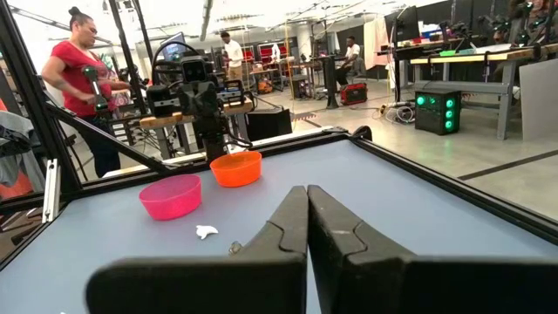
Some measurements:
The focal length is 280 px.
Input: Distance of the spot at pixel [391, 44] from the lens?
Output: 3.96 metres from the camera.
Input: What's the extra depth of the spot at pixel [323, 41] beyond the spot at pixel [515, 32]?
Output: Looks like 2.09 metres.
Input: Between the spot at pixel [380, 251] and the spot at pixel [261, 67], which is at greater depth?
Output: The spot at pixel [261, 67], I'd say.
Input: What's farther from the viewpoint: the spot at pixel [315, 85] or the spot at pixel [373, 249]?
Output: I'd go with the spot at pixel [315, 85].
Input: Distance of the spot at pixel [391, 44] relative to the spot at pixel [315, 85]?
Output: Around 1.58 metres, point to point.
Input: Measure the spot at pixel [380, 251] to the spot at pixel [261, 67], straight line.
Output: Straight line: 5.16 metres.
